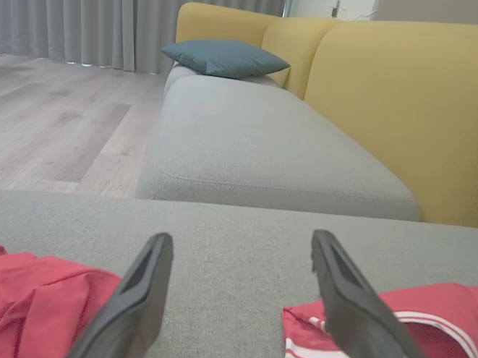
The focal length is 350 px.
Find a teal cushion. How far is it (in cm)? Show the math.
Position in the image: (225, 58)
Edge pixels: (173, 59), (282, 59)
Span in the image = 282 - 173 = 109 px
Physical span ≈ 53.6 cm
Depth = focal length · physical span / span in the image = 350 · 53.6 / 109 = 172.1 cm
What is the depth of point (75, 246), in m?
0.335
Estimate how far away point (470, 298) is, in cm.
27.7
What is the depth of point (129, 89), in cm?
269.1
